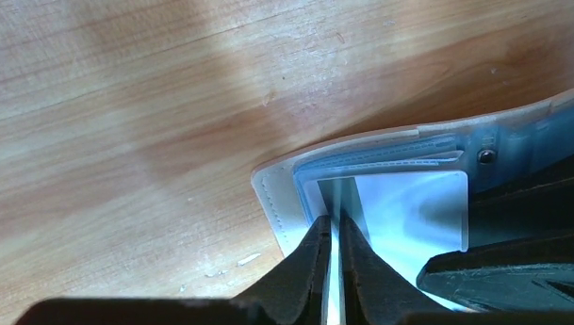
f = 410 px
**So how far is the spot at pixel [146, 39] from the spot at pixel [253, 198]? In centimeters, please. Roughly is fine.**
6

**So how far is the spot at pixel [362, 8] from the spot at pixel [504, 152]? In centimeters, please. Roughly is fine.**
7

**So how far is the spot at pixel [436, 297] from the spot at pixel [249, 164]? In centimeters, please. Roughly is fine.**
8

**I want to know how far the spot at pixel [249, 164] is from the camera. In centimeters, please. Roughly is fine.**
13

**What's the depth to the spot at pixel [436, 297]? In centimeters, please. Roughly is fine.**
14

